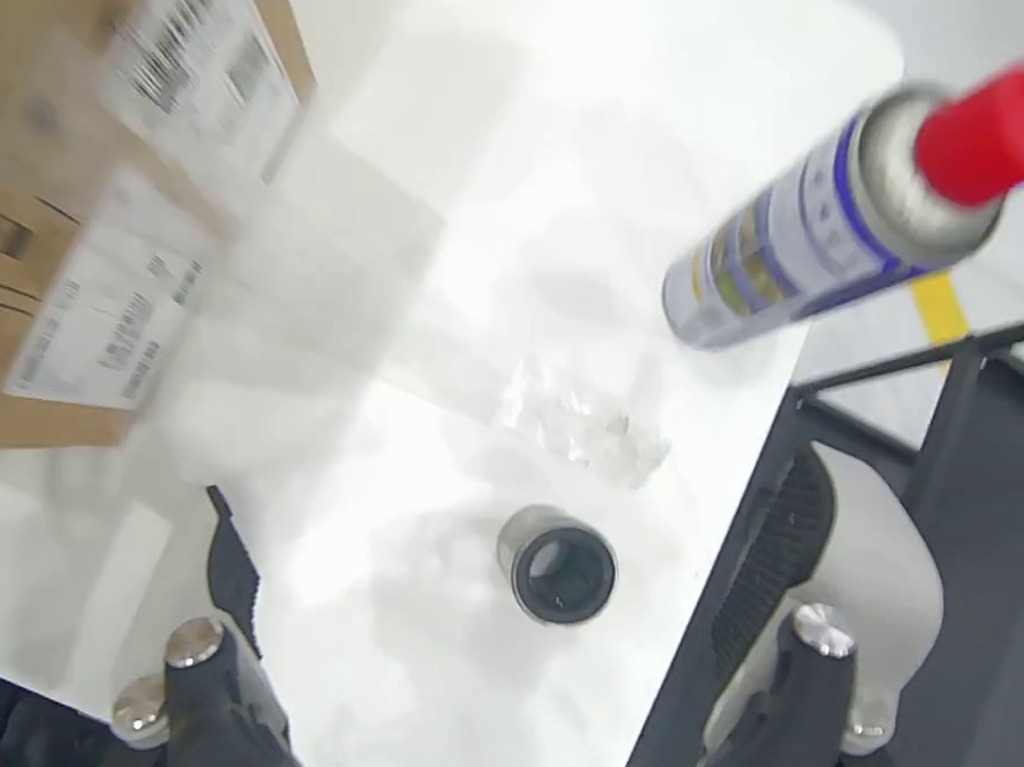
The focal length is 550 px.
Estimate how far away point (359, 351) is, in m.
0.310
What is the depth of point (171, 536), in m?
0.304
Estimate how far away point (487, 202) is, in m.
0.314
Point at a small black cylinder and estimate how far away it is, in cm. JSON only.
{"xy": [558, 565], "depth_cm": 27.4}
